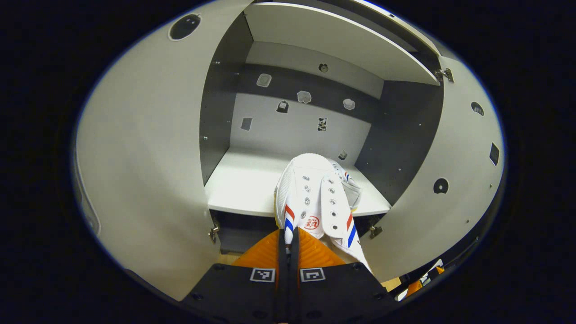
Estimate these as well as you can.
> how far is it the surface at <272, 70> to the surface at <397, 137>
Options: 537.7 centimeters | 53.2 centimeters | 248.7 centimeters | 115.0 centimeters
53.2 centimeters
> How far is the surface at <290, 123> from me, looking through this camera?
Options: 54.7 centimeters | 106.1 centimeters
54.7 centimeters
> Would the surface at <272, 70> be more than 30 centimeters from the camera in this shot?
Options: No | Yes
Yes
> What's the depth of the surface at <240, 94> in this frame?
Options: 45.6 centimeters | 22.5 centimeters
45.6 centimeters
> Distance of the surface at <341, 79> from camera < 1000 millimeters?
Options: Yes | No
Yes
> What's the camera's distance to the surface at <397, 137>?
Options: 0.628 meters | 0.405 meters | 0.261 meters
0.405 meters
